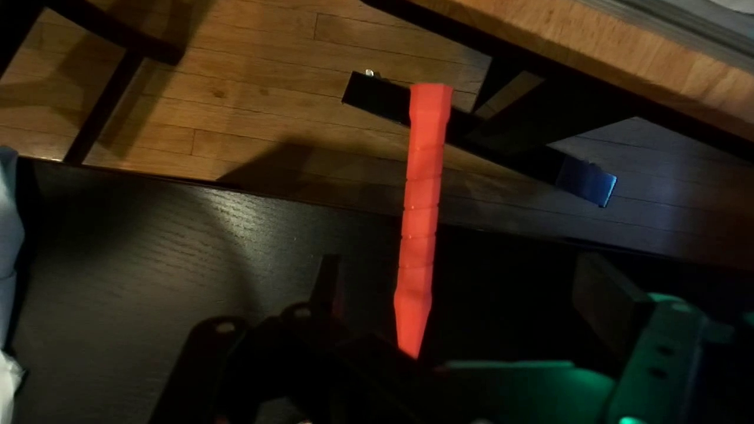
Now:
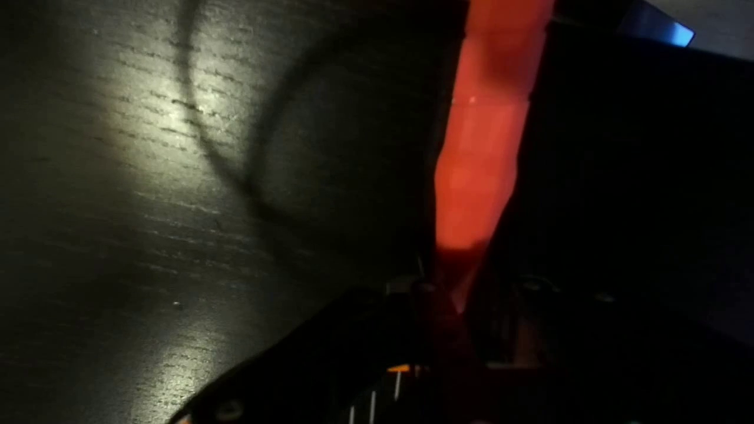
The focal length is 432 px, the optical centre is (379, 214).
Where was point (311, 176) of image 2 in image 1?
[361, 302]
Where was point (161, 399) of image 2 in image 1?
out of view
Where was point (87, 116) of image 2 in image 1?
[250, 275]
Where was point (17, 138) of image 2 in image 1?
[213, 287]
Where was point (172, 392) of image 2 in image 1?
out of view
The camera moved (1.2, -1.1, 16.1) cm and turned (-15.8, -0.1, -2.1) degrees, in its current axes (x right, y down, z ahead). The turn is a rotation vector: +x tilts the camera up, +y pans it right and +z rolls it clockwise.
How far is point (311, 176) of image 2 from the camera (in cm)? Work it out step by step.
In image 1: (361, 302)
Lens distortion: small
With the camera's turn undone = (361, 302) rotated by (15.8, 0.1, 2.1) degrees = (361, 181)
Parallax in x = 361 − 311 = 50 px
Pixels from centre = 361 − 379 = -18 px
Depth = (focal length × move right − pixels from centre × move ahead) / parallax = (432 × 1.2 − (-18) × 16.1) / 50 = (518.4 − (-289.8)) / 50 = 808.2 / 50 = 16.2 cm
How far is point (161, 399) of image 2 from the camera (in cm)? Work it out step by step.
In image 1: out of view, so can't triangulate
Depth by eye ≈ 19.9 cm
